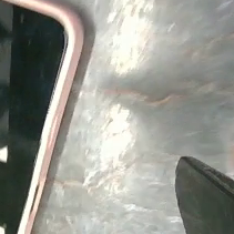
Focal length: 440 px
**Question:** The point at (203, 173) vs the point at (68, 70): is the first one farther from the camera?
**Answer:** No.

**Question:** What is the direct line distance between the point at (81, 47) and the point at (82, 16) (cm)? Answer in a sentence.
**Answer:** As the crow flies, the point at (81, 47) to the point at (82, 16) is 1.4 cm.

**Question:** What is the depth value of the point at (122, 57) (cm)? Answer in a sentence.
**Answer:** The camera is separated from the point at (122, 57) by 19.7 cm.

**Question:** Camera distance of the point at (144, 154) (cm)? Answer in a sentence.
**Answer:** The camera's distance to the point at (144, 154) comes out to 20.5 cm.

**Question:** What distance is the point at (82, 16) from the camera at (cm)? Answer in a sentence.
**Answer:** Seen from the camera, the point at (82, 16) lies at a depth of 19.9 cm.

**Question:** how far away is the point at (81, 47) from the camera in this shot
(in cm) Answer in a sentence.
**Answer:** The depth of the point at (81, 47) is 20.0 cm.

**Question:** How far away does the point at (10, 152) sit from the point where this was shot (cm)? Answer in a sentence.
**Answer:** Looking through the camera, the point at (10, 152) is about 21.9 cm away.

